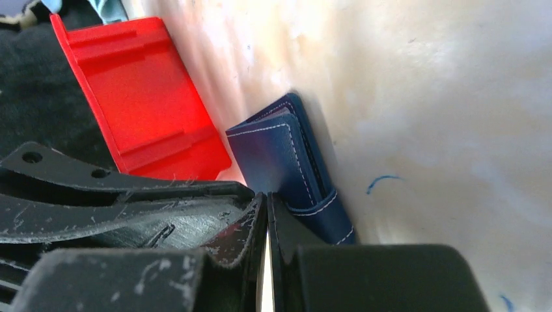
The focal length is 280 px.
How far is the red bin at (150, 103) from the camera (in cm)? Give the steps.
Real span: about 7.9 cm
Edges: (94, 115), (186, 72)
Span in the image = sqrt((186 - 94)^2 + (115 - 72)^2) = 102 px
Depth = focal length * real span / span in the image = 280 * 7.9 / 102 = 21.7 cm
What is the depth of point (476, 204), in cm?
7.2
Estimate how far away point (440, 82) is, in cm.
6.8
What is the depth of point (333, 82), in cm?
9.9
